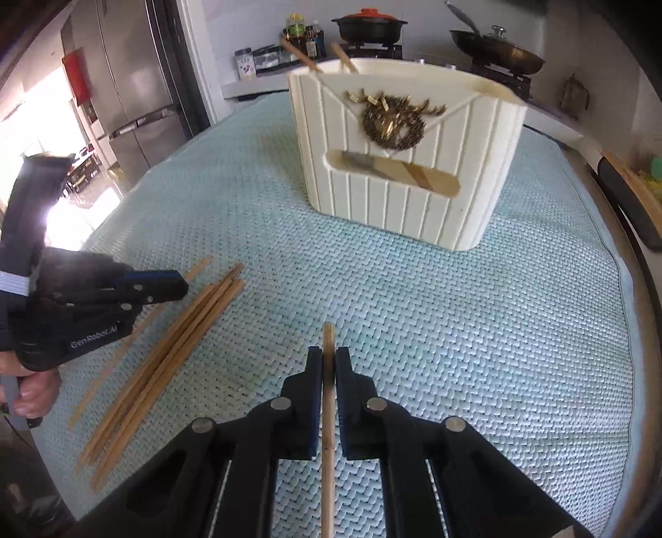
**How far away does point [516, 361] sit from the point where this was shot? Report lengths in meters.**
~0.130 m.

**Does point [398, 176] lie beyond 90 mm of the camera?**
Yes.

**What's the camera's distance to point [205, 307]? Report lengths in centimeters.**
~17.4 cm.

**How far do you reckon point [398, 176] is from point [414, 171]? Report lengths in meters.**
~0.013 m.

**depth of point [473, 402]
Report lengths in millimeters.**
~122 mm.

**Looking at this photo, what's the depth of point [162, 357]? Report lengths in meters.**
~0.153 m.

